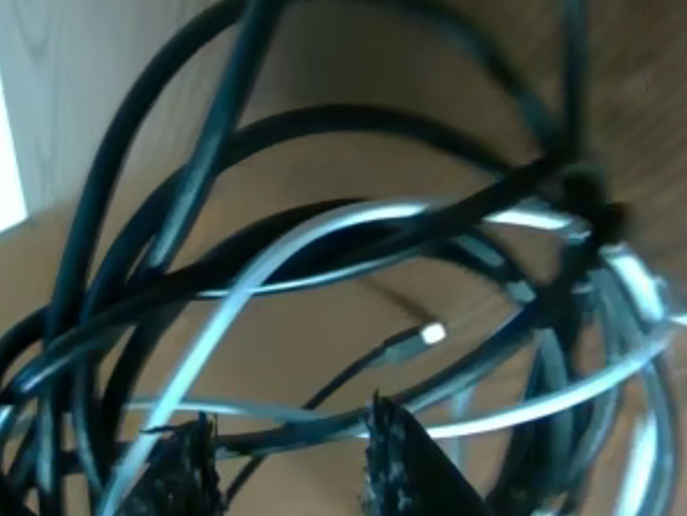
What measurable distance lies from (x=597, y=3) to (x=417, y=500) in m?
0.15

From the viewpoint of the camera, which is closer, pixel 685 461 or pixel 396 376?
pixel 685 461

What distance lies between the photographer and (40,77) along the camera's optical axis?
2.014 feet

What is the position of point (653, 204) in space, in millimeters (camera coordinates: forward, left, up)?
(200, -79, 14)

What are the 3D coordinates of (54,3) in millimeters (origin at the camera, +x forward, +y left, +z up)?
(488, 199, 175)

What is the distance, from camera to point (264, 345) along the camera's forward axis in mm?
457

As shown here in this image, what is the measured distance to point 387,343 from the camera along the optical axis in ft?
1.12

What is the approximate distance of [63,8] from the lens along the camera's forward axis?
476mm

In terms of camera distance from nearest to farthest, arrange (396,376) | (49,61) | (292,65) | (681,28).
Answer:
(681,28) → (292,65) → (396,376) → (49,61)

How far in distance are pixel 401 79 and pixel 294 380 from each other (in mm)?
240

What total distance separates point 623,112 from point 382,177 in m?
0.11

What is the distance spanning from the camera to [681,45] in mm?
171

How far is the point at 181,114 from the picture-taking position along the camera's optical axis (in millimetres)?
378

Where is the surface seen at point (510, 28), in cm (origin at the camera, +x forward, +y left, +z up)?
(20.5, -4.5, 6.2)

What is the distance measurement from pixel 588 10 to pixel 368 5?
0.265ft

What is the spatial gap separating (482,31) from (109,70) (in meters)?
0.33

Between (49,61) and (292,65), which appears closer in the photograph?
(292,65)

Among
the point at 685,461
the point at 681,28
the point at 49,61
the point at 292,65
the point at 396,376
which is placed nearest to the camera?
the point at 681,28

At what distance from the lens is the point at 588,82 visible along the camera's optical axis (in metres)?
0.19

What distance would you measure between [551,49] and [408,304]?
0.14m

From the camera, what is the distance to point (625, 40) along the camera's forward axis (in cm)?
18.1

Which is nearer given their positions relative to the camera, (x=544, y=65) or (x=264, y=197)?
(x=544, y=65)

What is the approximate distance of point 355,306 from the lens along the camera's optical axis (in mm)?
354
